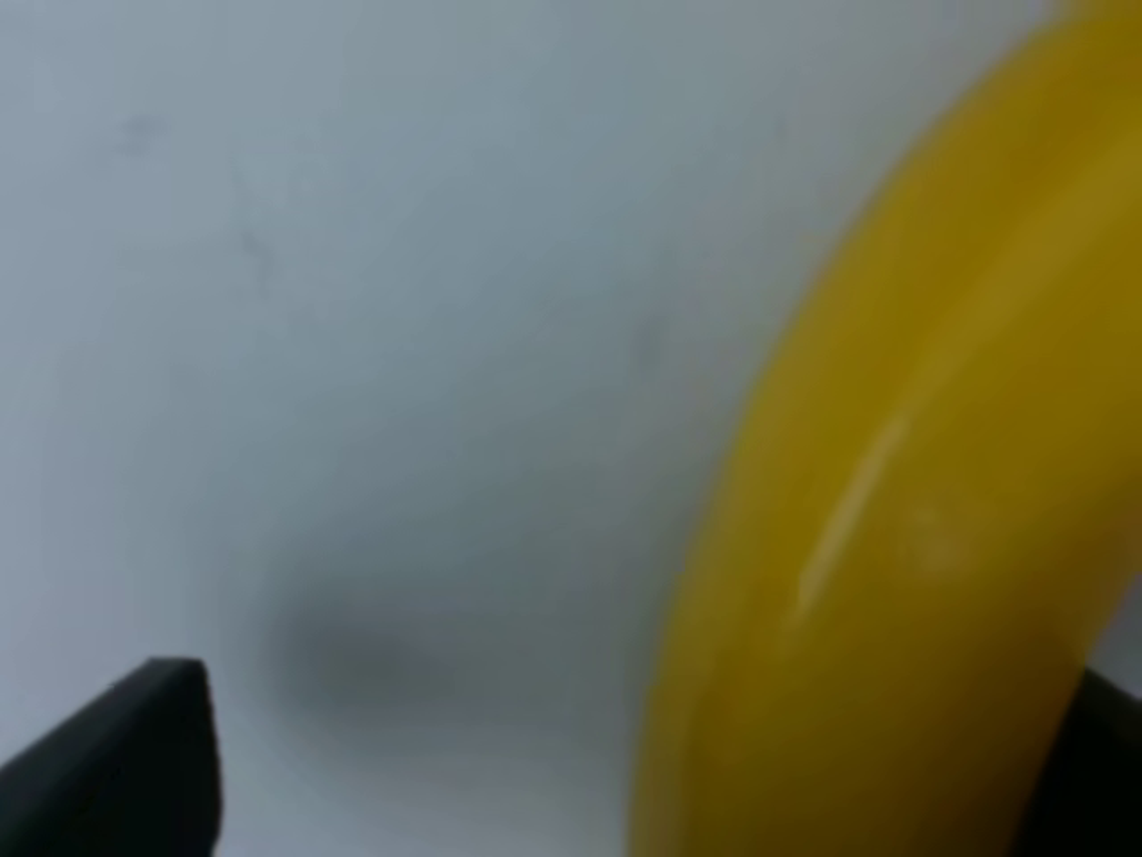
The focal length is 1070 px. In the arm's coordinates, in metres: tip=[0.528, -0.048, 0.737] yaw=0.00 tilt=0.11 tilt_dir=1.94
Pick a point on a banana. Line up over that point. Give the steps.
Banana: pixel (918, 552)
Spot straight below the gripper: (609, 655)
Error right in the picture ≈ 0.028 m
Error up in the picture ≈ 0.025 m
Picture right, in the arm's axes = (cos(yaw), sin(yaw)) = (cos(0.00), sin(0.00)) = (1.000, 0.000)
Picture up, in the arm's axes = (-sin(yaw), cos(yaw)) = (0.000, 1.000)
Move = error right × picture right + error up × picture up = 0.028 × (1.000, 0.000) + 0.025 × (0.000, 1.000) = (0.028, 0.025) m
Target = tip + move = (0.528, -0.048) + (0.028, 0.025) = (0.556, -0.023) m
Distance to move = √(0.028² + 0.025²) = 0.038 m
Lined up before moving (within 0.02 m)? 0.038 ≥ 0.02, so no
